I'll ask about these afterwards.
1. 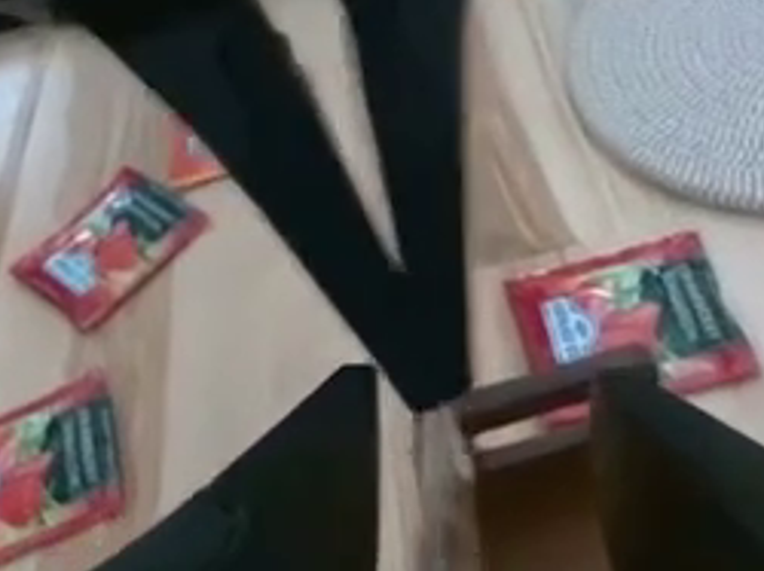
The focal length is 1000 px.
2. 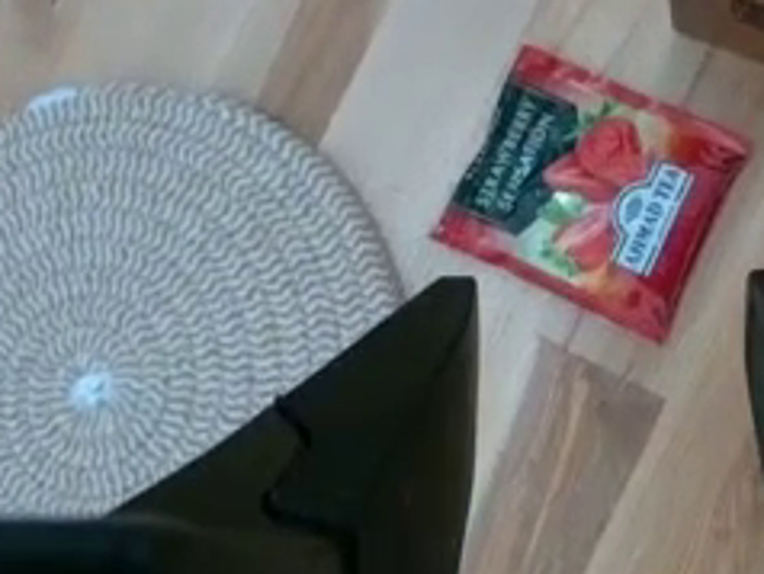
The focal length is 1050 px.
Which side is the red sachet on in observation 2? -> Right.
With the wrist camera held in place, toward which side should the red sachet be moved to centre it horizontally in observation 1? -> Right.
